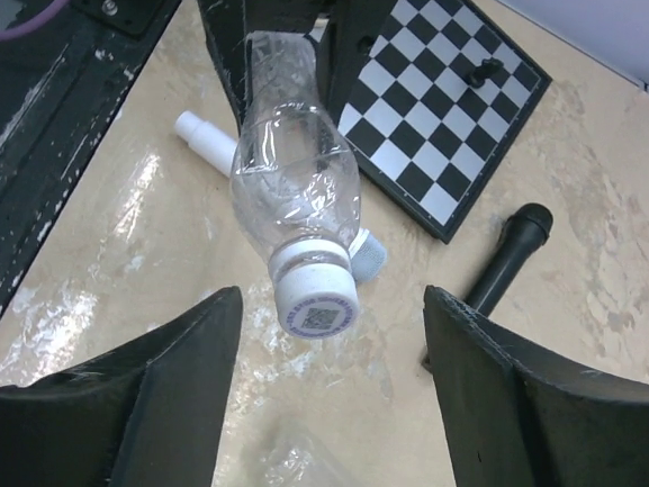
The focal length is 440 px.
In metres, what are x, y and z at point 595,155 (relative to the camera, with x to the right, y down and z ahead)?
(0.382, -0.124, 0.609)

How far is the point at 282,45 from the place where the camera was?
0.240 metres

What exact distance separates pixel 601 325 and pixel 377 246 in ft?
1.082

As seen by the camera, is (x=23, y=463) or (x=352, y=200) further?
(x=352, y=200)

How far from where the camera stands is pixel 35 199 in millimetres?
369

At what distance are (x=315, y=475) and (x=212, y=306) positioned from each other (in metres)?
0.321

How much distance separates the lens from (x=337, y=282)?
152mm

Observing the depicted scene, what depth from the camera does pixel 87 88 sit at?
40.6 cm

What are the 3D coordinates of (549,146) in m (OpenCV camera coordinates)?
(0.302, -0.130, 0.583)

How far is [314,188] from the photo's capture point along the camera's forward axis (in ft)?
0.590

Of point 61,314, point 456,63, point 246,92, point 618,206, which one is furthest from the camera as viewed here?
point 618,206

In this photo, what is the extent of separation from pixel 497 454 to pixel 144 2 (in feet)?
1.647

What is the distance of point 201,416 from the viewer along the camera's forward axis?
4.26 inches

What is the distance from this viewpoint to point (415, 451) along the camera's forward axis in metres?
0.418

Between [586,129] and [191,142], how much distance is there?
54.3 cm

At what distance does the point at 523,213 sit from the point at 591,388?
472 mm

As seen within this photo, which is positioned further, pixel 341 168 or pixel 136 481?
pixel 341 168

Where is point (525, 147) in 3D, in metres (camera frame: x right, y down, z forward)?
(0.263, -0.125, 0.568)

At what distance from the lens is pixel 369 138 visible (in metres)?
0.469

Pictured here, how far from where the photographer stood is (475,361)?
0.094 m

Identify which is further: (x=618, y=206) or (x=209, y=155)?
(x=618, y=206)

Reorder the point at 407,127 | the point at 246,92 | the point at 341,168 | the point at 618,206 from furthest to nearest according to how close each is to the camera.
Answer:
1. the point at 618,206
2. the point at 407,127
3. the point at 246,92
4. the point at 341,168

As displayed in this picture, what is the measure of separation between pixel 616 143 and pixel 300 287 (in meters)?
0.671
